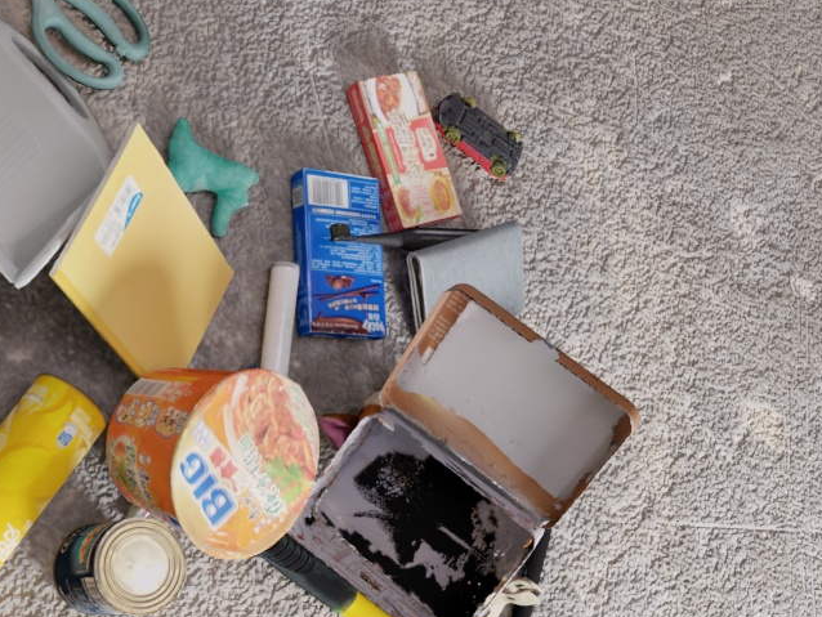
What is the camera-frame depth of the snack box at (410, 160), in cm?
116.7
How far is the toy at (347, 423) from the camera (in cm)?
106.8
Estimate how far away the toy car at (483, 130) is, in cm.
120.7
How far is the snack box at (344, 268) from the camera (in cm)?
111.2
